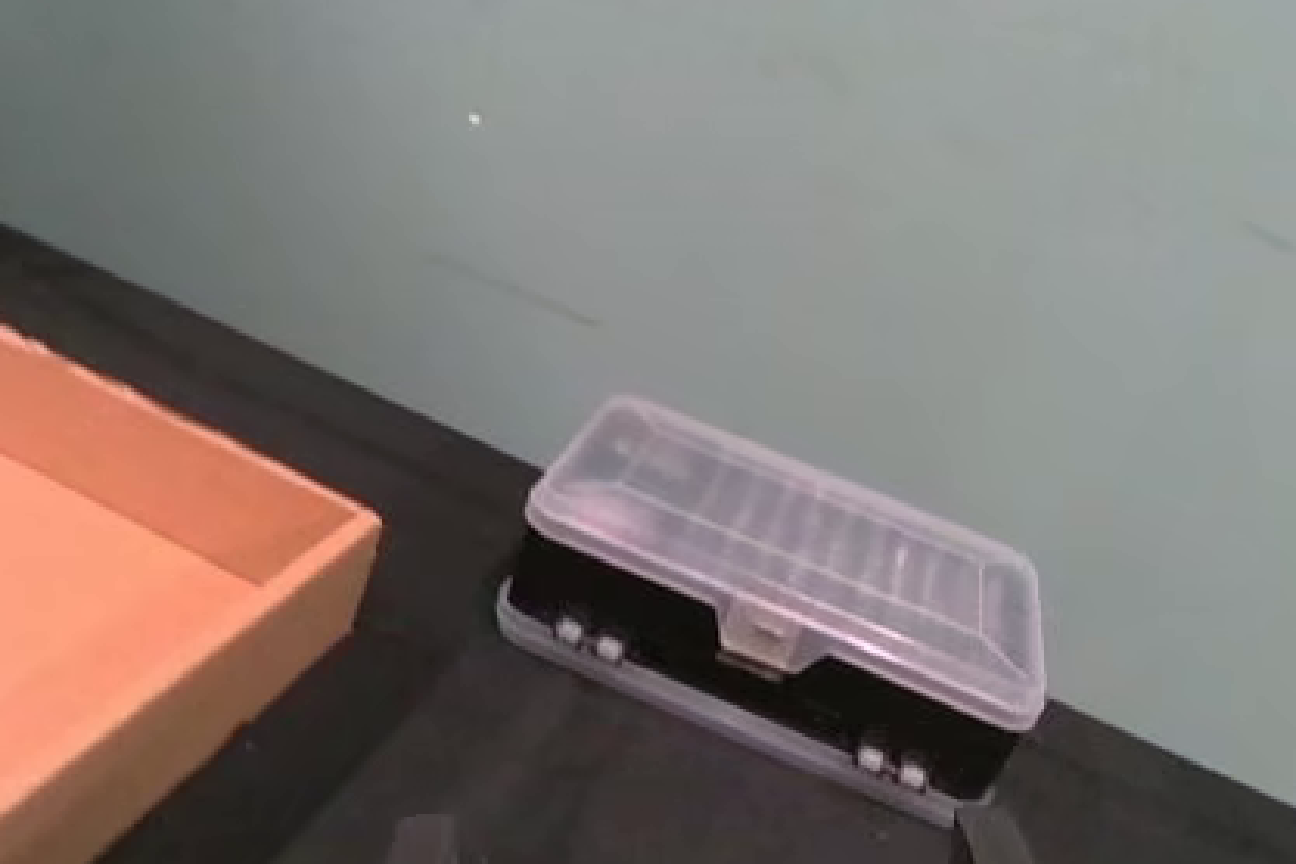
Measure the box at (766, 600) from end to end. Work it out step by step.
Real size ≈ 15.2 cm
Opposite edges: (529, 502), (1040, 713)
Size in the image = √((1040 − 529)² + (713 − 502)²) = 553 px
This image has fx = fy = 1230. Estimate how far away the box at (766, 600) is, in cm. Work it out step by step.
Depth = focal length × real size / size in the image = 1230 × 15.2 / 553 = 33.8 cm
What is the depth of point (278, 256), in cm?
79.6
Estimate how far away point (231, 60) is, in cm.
75.9
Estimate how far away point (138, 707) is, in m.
0.244
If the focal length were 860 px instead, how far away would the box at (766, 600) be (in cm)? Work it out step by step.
Depth = focal length × real size / size in the image = 860 × 15.2 / 553 = 23.6 cm
